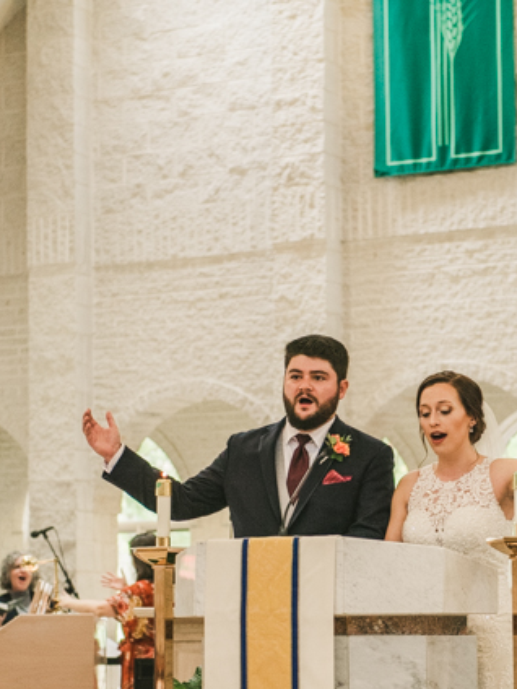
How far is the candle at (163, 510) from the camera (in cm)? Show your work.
Edges: (163, 475), (162, 547)
Physical size ≈ 16.5 cm
Apparent size = sqrt((163 - 162)^2 + (547 - 475)^2) = 72 px
Focal length ≈ 1520 px
Distance = focal length * physical size / apparent size = 1520 * 16.5 / 72 = 348.3 cm
